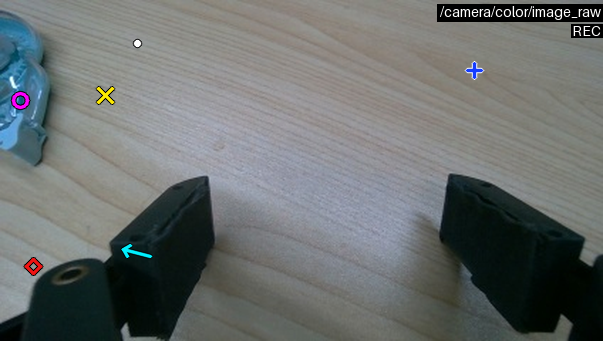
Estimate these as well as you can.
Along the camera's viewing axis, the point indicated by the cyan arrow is 0.057 meters out.
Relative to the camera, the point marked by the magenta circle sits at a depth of 0.119 meters.
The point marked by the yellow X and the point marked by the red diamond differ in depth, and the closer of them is the point marked by the red diamond.
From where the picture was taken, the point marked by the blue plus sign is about 0.146 meters away.
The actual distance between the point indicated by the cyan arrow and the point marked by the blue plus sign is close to 0.158 meters.
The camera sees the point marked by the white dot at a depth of 0.152 meters.
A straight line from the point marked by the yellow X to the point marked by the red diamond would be 0.073 meters long.
